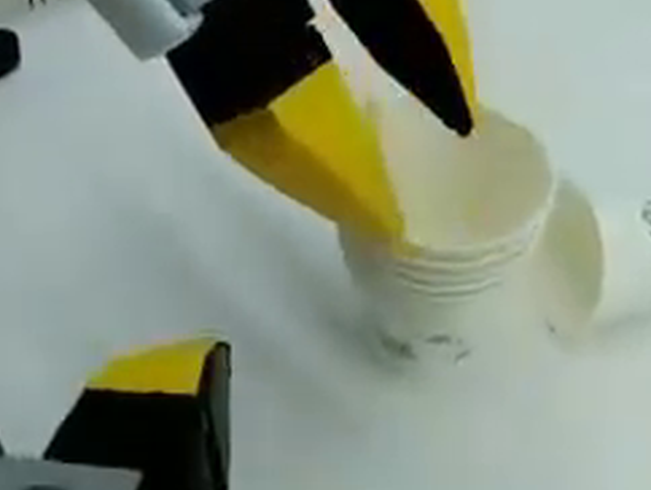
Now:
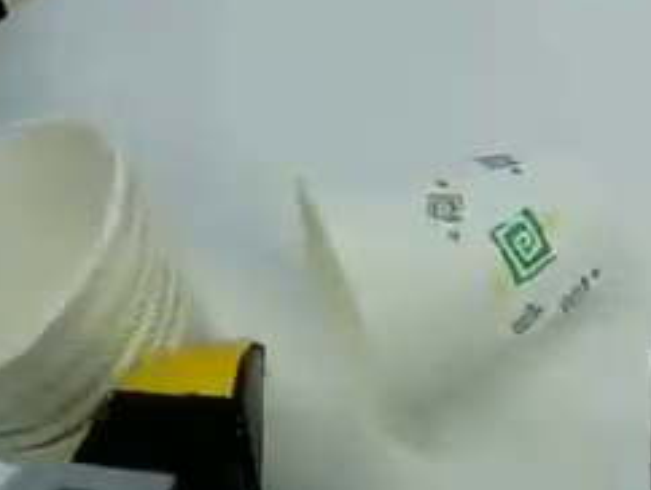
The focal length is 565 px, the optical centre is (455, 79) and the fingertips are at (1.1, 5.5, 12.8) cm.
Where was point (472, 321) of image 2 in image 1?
[643, 285]
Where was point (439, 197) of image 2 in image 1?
[649, 211]
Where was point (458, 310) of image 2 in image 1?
[639, 276]
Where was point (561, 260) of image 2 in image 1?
out of view
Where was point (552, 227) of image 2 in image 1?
out of view
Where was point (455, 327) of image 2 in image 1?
[637, 286]
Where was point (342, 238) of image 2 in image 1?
[599, 215]
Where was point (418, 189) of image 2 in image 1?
[637, 201]
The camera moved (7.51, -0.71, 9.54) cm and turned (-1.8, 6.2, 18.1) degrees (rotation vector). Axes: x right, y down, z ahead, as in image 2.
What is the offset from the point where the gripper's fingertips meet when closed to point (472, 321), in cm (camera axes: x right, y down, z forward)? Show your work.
In image 1: (643, 285)
Lens distortion: too large to triangulate
Estimated depth ≈ 13.6 cm
Right of the camera ≈ 0.4 cm
Down from the camera ≈ 6.2 cm
From the fingertips = (right, down, depth) - fingertips = (0.4, 6.2, 13.6) - (1.1, 5.5, 12.8) = (-0.7, 0.7, 0.8) cm
Is that point where the fingertips would close? maybe
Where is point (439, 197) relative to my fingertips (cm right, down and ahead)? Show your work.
In image 1: (649, 211)
Lens distortion: too large to triangulate
Estimated depth ≈ 15.0 cm
Right of the camera = (x - centre x) * depth / focal length = (439 - 455) * 15.0 / 565 = -0.4 cm
Down from the camera = (y - centre y) * depth / focal length = (197 - 79) * 15.0 / 565 = 3.1 cm
From the fingertips = (right, down, depth) - fingertips = (-0.4, 3.1, 15.0) - (1.1, 5.5, 12.8) = (-1.5, -2.4, 2.2) cm
Is that point where the fingertips would close? no
